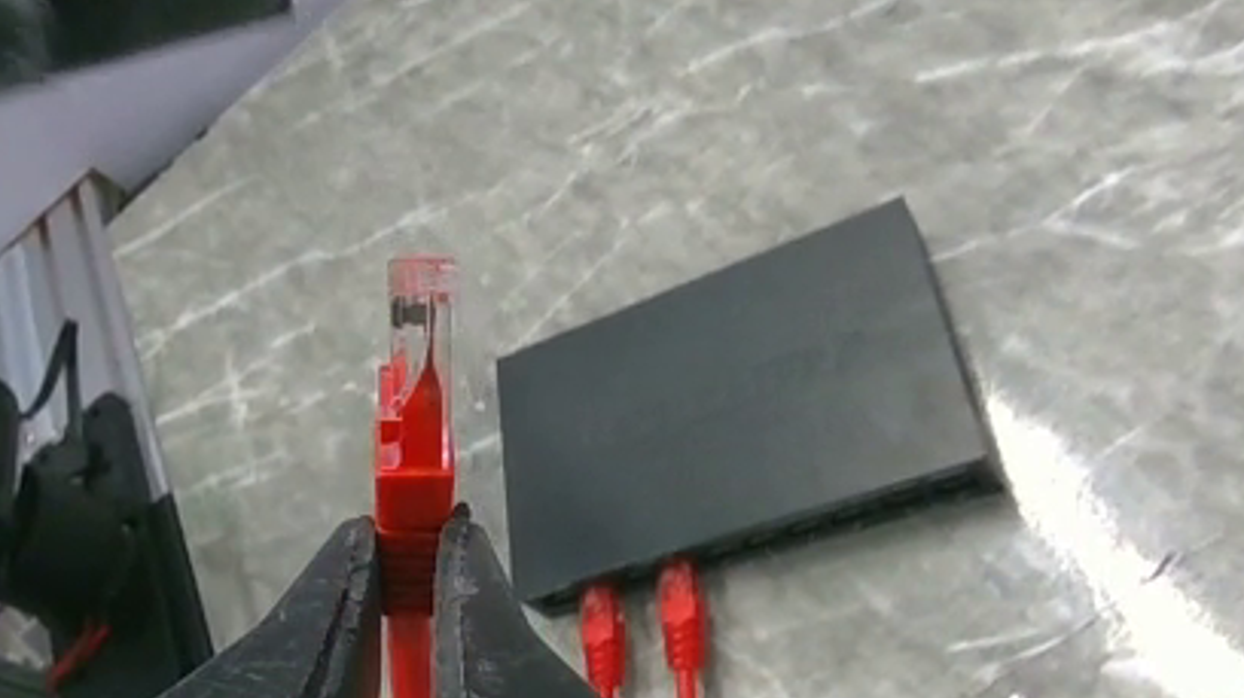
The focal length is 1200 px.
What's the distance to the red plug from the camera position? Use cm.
13.4 centimeters
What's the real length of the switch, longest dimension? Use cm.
16.0 centimeters
